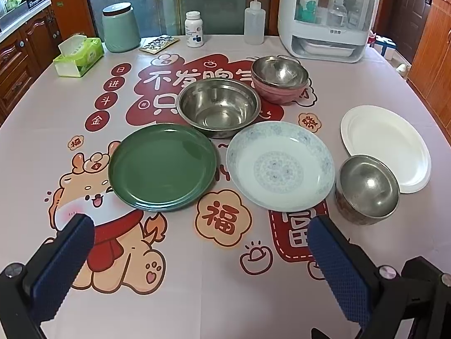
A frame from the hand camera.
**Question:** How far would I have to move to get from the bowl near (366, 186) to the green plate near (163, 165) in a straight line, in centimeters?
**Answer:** ~33.3 centimeters

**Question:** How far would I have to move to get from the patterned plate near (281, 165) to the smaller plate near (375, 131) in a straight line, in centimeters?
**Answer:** ~25.6 centimeters

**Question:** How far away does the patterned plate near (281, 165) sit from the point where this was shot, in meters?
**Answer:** ~0.406 meters

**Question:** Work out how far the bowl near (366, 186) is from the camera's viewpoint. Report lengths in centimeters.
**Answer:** ~33.2 centimeters

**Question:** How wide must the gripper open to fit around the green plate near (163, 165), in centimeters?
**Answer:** ~17.7 centimeters

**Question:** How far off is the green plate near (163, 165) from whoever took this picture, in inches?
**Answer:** ~16.5 inches

